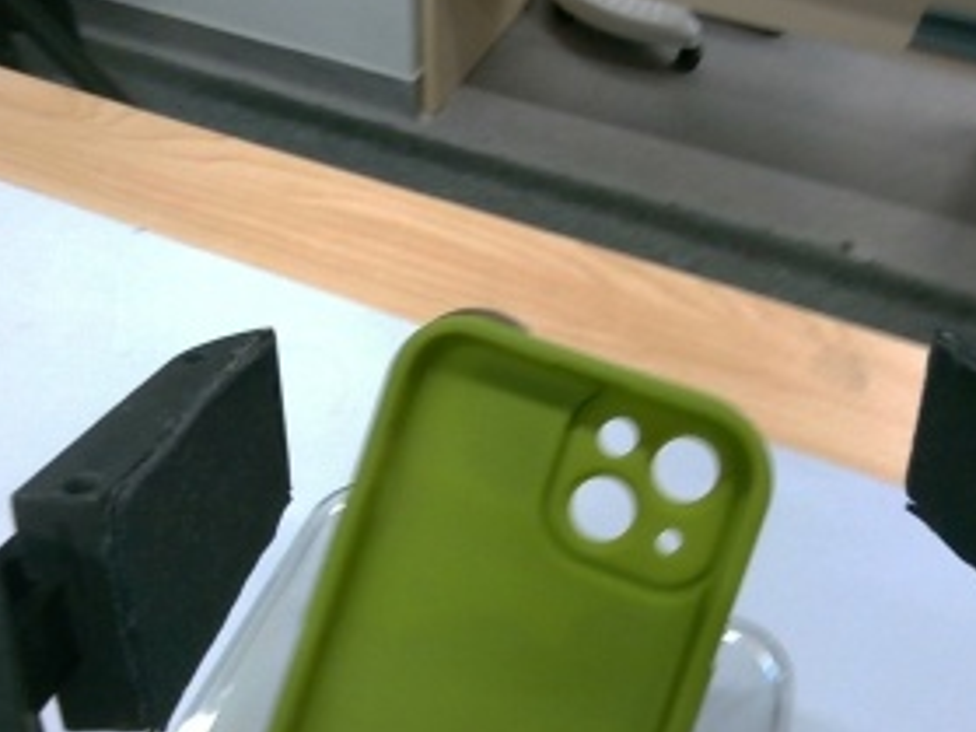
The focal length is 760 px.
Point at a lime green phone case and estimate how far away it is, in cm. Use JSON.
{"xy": [543, 544], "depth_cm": 15.0}
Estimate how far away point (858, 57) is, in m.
1.886
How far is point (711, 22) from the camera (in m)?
1.927
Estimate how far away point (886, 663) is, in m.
0.218
